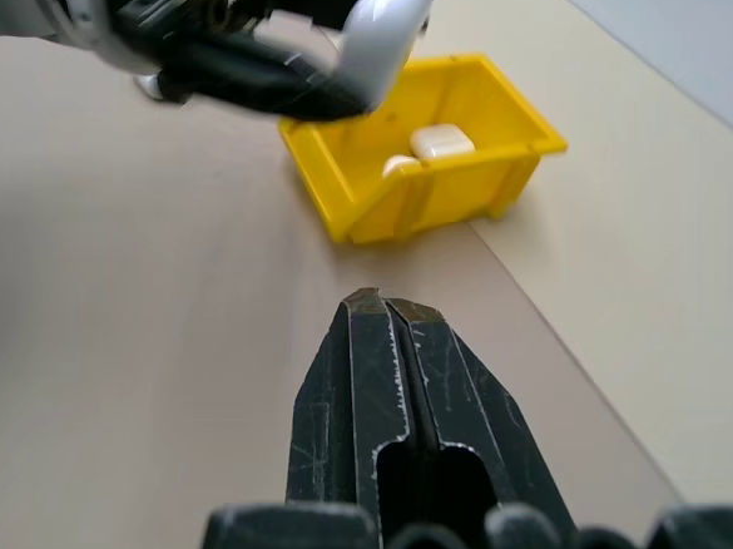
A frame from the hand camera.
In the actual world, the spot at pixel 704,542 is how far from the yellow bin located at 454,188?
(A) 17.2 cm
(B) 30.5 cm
(B)
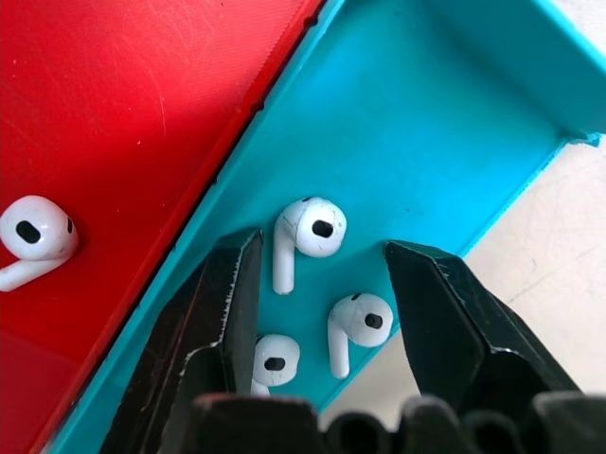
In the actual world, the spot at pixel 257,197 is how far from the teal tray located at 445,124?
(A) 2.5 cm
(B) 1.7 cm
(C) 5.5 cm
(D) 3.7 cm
(C)
